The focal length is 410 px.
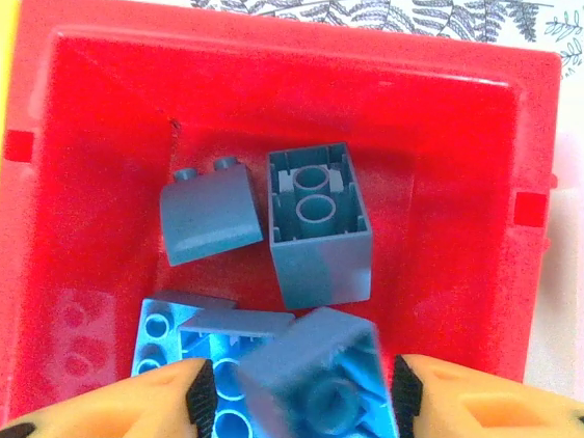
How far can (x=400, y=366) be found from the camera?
87 millimetres

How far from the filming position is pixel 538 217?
8.5 centimetres

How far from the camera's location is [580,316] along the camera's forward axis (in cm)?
15.9

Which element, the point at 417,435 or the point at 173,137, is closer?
the point at 417,435

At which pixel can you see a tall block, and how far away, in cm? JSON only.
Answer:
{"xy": [317, 221], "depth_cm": 12.8}

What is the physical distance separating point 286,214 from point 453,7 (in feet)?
0.362

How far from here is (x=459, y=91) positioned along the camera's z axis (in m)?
0.092

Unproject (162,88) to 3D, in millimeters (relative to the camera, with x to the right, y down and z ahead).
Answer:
(-38, -38, 119)

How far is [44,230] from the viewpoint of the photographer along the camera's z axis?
0.303ft

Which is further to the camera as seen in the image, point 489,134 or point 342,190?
point 342,190

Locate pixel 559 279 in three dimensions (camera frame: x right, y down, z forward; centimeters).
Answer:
(10.8, 2.4, 16.0)

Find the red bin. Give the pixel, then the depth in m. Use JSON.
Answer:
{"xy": [462, 180], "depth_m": 0.112}

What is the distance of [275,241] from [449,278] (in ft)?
0.174

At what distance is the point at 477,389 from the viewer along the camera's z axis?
71 millimetres

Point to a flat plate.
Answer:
(171, 334)

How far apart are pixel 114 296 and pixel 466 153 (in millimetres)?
113

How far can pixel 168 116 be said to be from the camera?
0.152 meters

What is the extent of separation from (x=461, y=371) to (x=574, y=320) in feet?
0.373

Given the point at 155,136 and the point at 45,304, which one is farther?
the point at 155,136

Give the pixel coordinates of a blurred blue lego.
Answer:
[312,382]

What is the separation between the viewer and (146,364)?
13.9 cm
